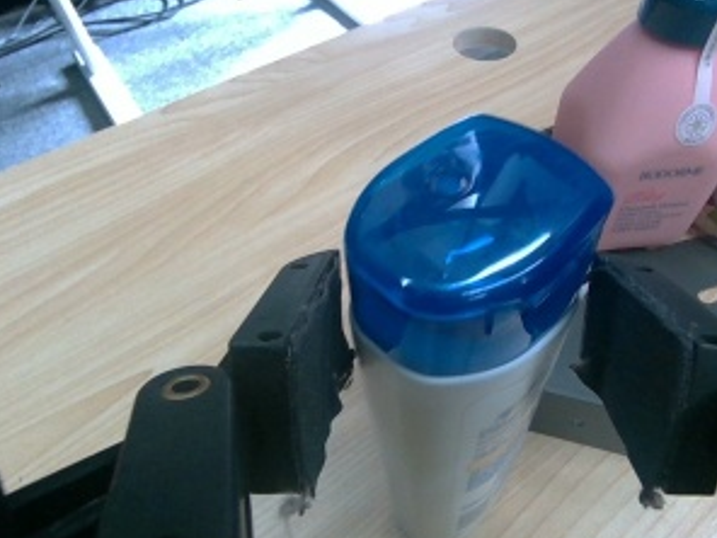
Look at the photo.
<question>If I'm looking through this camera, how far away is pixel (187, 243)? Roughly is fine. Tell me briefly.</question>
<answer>307mm.</answer>
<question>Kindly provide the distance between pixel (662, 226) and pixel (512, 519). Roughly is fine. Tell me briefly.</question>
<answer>Estimated: 158mm.</answer>
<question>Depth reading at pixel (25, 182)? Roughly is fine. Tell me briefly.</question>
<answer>Depth: 352mm.</answer>
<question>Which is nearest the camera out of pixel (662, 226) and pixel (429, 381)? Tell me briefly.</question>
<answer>Pixel (429, 381), I think.</answer>
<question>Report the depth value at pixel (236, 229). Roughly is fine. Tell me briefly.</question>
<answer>309mm.</answer>
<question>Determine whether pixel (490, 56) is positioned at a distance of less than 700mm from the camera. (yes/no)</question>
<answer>yes</answer>
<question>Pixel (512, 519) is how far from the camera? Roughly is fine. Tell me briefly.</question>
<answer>Somewhere near 199mm.</answer>
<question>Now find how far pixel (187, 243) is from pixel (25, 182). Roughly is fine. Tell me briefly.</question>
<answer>Around 127mm.</answer>
